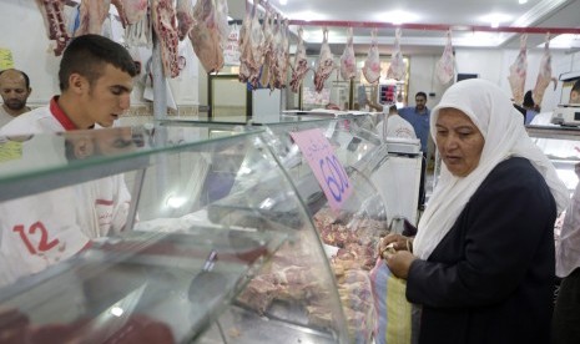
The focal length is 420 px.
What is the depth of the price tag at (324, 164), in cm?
182.0
